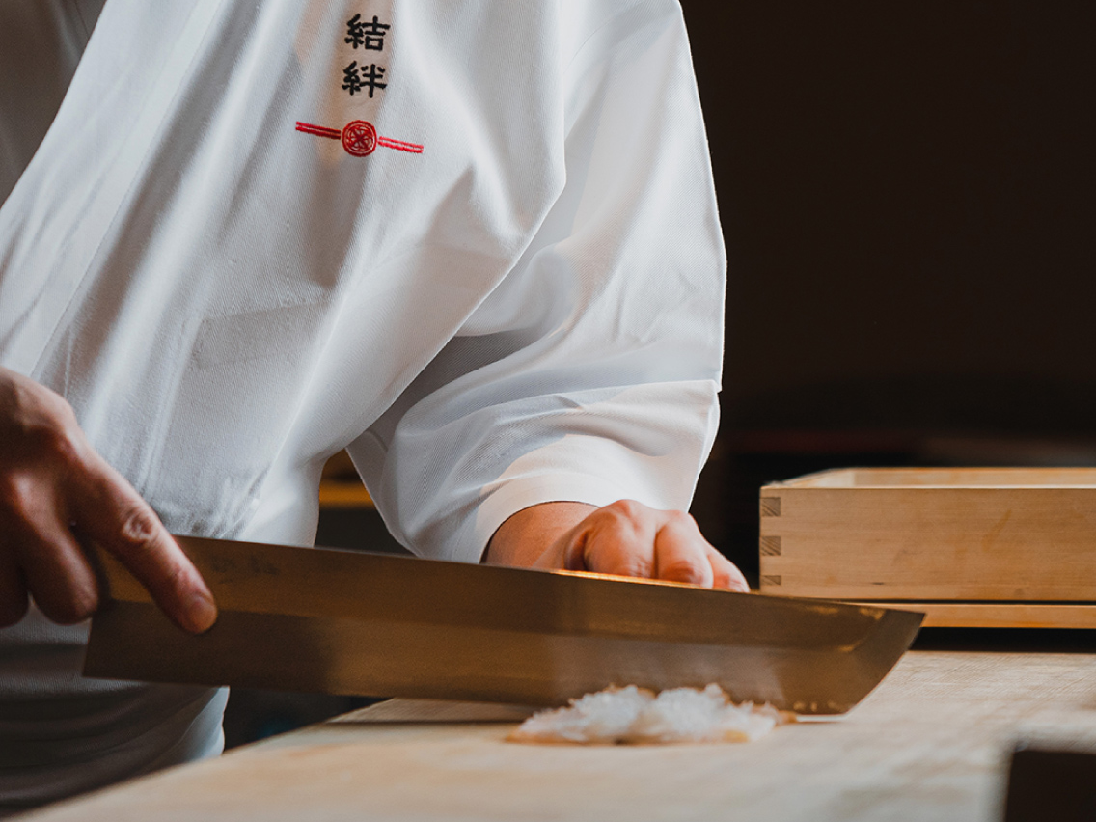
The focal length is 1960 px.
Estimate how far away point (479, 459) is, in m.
0.927
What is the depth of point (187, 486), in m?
0.860
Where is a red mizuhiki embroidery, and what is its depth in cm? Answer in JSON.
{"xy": [359, 138], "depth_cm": 89.1}
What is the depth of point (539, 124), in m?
0.934
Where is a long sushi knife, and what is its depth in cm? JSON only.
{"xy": [486, 630], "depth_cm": 73.4}
